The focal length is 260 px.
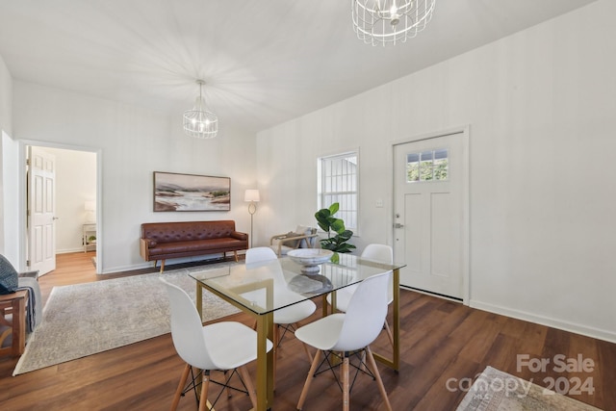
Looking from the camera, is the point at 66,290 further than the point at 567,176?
Yes

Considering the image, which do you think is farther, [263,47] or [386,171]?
[386,171]

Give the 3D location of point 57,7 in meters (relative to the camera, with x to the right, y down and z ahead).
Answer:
(-2.27, -1.80, 2.35)

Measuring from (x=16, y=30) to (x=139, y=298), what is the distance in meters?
3.14

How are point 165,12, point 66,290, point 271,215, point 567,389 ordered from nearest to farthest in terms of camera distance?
point 567,389
point 165,12
point 66,290
point 271,215

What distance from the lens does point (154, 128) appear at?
4.94 m

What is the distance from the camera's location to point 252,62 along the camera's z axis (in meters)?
3.23

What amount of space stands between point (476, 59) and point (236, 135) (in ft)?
15.5

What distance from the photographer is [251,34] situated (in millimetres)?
2709

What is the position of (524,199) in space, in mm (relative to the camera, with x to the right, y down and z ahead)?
(2227, -60, 2666)

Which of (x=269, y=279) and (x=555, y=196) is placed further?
(x=555, y=196)

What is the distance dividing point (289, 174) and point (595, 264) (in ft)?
14.8

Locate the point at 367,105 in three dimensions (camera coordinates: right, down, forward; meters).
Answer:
(0.92, -1.56, 4.02)

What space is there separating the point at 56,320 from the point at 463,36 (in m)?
5.11

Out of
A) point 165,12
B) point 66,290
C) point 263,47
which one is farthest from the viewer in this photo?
point 66,290

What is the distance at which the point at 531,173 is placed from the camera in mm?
2619

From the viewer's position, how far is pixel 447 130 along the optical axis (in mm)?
3178

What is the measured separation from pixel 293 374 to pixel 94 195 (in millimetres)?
7351

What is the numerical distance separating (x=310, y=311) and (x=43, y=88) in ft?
17.1

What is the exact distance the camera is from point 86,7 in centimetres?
234

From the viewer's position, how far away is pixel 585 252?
2.35 m

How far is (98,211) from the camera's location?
4414 mm

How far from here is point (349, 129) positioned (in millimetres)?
4297
